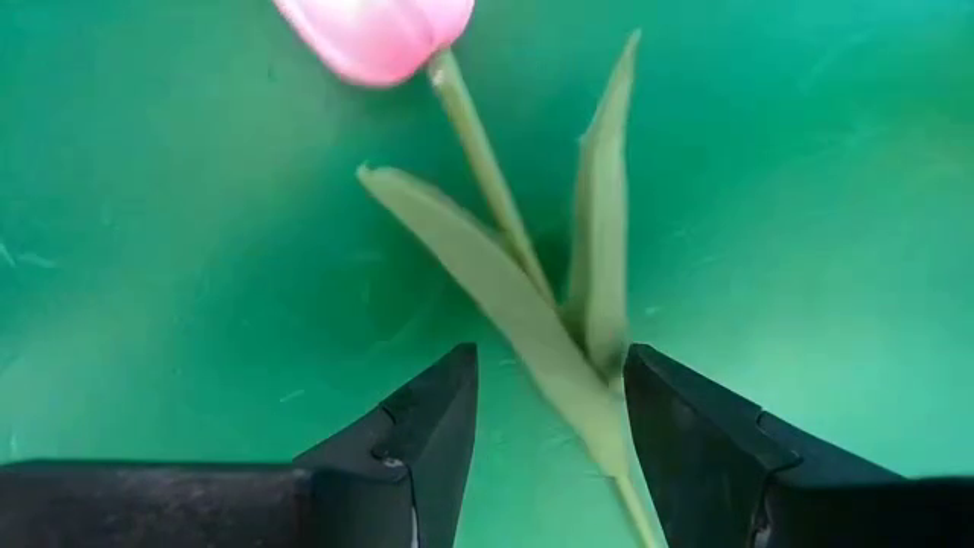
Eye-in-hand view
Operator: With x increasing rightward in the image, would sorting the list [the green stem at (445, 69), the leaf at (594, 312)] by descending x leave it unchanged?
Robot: No
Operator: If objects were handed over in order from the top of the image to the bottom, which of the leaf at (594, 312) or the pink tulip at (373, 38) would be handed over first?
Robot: The pink tulip
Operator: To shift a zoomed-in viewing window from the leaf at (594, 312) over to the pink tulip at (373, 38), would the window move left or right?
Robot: Left
